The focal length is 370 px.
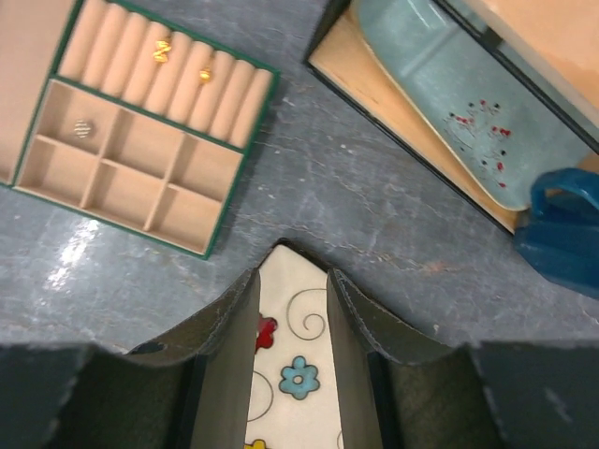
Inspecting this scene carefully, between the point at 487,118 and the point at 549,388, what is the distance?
310 millimetres

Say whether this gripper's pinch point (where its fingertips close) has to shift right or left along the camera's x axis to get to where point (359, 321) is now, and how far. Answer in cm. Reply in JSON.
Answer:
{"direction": "right", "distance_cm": 1.7}

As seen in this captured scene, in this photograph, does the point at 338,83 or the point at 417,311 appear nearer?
the point at 338,83

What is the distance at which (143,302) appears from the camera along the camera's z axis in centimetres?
30.0

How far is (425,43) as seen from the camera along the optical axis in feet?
0.916

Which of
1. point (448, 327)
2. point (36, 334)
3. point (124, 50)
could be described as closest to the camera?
point (124, 50)

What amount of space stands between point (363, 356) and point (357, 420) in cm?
2.0

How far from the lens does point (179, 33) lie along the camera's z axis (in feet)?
0.871

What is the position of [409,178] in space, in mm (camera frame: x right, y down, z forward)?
(97, -41, 317)

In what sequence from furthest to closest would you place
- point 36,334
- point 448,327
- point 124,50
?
point 448,327, point 36,334, point 124,50

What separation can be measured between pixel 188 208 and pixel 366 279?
0.162m

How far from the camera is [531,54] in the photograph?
148 millimetres

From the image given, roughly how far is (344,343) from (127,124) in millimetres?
254

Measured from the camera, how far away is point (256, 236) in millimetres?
306

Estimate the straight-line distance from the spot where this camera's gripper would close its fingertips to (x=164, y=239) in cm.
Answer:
16.2

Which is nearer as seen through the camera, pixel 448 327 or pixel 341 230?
pixel 341 230

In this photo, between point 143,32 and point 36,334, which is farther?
point 36,334

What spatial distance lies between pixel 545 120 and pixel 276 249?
0.245m

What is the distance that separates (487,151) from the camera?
0.295 m

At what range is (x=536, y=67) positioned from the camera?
150 mm

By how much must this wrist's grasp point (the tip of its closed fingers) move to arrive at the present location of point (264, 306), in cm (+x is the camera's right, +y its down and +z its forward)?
(-2.5, 4.5, 15.1)

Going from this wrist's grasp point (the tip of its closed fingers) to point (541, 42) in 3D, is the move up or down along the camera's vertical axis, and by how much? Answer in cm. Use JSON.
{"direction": "up", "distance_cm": 9.4}

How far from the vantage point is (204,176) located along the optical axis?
0.290 m

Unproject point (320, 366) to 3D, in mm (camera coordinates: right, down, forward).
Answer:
(20, 121, 313)

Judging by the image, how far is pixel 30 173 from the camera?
26.6 centimetres

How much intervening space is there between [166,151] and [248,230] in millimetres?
90

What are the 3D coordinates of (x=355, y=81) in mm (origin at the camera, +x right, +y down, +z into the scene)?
(45, -113, 288)
